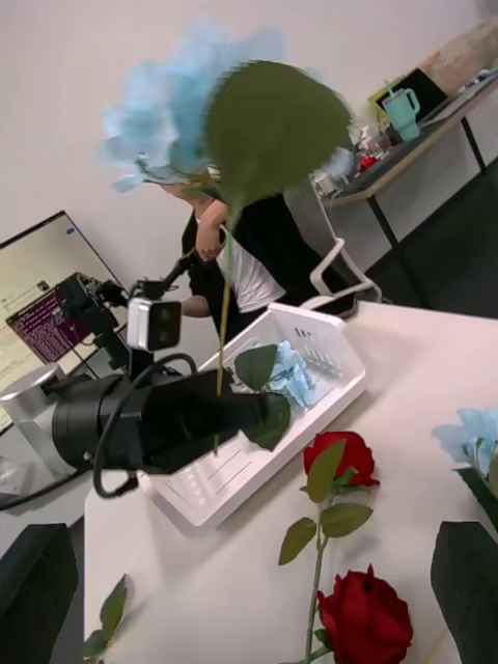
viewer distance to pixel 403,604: 13.2 inches
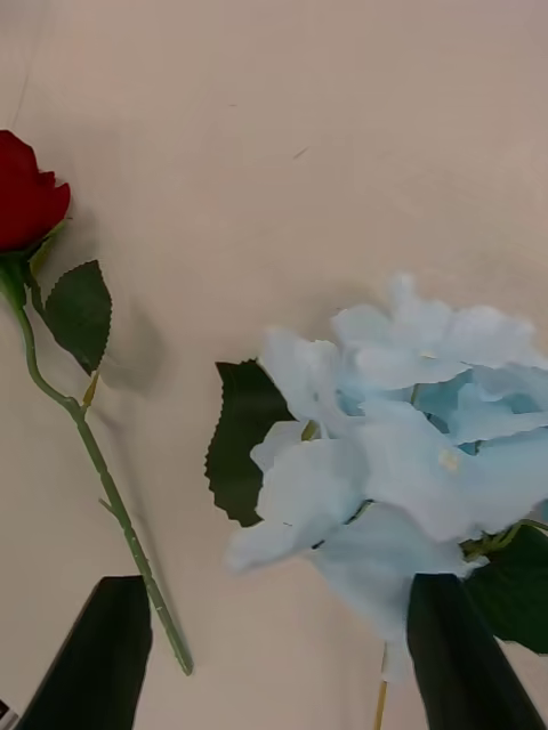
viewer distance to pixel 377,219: 7.8 inches
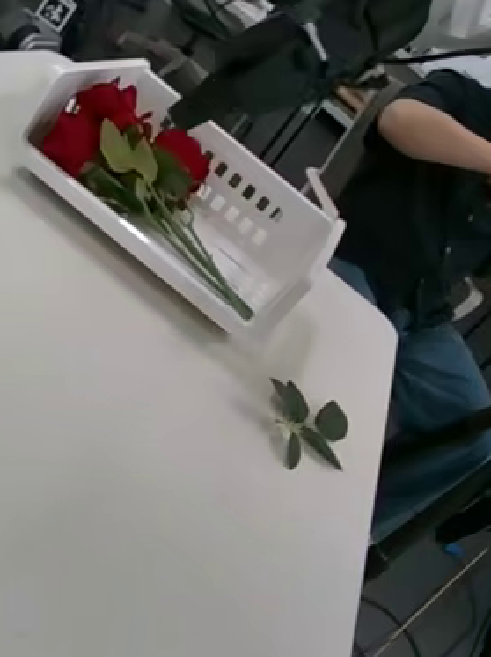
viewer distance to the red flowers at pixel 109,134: 29.6 inches
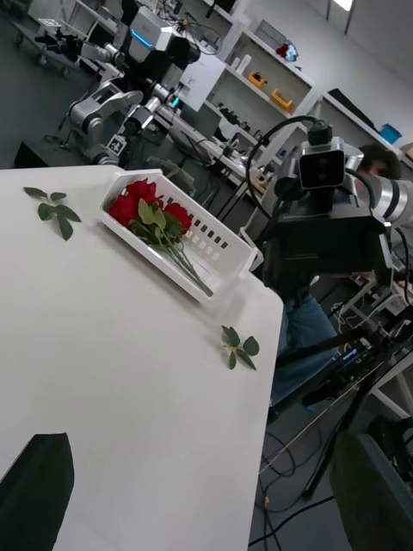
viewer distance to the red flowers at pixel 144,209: 30.4 inches
